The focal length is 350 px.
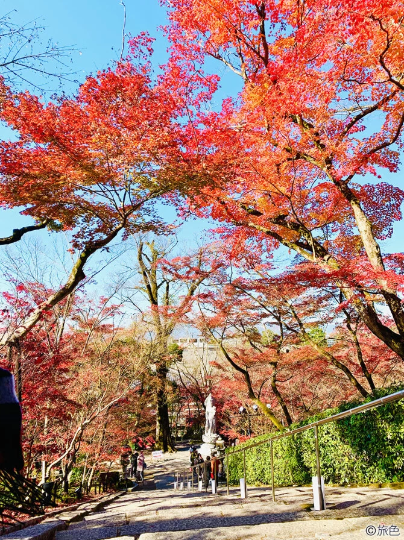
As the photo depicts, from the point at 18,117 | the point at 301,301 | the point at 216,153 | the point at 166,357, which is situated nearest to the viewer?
the point at 18,117

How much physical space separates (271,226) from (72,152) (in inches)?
190

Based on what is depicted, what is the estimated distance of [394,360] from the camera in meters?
11.5

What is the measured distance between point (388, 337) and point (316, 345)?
3.82 metres

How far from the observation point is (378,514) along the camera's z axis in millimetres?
2986

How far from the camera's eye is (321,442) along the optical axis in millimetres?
7234

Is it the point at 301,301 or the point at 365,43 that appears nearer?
the point at 365,43

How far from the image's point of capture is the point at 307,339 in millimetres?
9883

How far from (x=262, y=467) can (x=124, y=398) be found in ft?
19.1

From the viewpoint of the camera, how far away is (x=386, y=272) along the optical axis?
6074mm

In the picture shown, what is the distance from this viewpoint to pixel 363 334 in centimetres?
1280

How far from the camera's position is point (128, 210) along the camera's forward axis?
6.71 metres

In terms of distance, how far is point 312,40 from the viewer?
23.2 feet

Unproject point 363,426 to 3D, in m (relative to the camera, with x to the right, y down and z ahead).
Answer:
(2.83, 2.74, 6.06)

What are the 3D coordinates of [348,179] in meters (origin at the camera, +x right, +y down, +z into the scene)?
(2.97, -1.82, 7.03)

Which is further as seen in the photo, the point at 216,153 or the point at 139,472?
the point at 139,472

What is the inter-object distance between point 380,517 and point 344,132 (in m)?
6.74

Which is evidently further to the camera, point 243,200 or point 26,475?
point 243,200

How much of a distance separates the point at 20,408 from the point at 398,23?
24.4 ft

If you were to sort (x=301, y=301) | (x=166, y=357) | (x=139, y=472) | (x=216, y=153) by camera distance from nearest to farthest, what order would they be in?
(x=216, y=153) < (x=301, y=301) < (x=139, y=472) < (x=166, y=357)

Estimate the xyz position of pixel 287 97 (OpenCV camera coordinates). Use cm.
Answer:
(179, -360, 727)

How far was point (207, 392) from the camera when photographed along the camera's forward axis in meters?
22.8

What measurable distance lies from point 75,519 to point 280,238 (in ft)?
20.9
